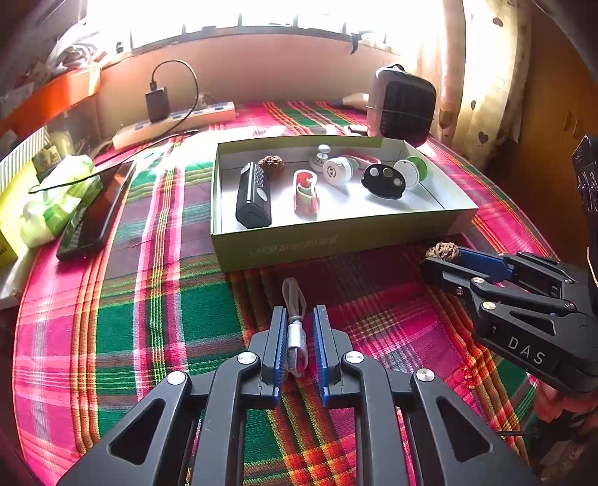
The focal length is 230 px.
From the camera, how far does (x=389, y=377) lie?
6.9 centimetres

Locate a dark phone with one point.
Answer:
[95,213]

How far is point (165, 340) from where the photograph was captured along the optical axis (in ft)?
0.39

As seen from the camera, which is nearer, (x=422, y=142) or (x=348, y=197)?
(x=348, y=197)

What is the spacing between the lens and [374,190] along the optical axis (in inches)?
8.60

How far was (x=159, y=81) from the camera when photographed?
0.36m

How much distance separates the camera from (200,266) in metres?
0.16

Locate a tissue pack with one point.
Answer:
(49,201)

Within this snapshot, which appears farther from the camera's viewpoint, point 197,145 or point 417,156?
point 197,145

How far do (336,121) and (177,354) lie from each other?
461mm

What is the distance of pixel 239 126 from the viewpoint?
0.35m

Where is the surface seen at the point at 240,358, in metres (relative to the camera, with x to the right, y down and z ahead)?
(-0.021, 0.038, 0.075)

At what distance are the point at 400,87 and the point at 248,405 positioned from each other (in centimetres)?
39.5

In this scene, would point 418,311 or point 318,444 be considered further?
point 418,311

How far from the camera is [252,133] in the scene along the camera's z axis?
0.32 metres

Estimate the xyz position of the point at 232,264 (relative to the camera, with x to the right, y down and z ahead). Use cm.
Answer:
(-4.3, 0.7, 14.7)

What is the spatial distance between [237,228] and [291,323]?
93 millimetres

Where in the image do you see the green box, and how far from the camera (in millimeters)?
(336, 245), 160 millimeters

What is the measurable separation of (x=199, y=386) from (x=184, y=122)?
43.7 cm

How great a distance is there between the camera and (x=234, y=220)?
0.610 ft

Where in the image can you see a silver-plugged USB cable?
[296, 338]
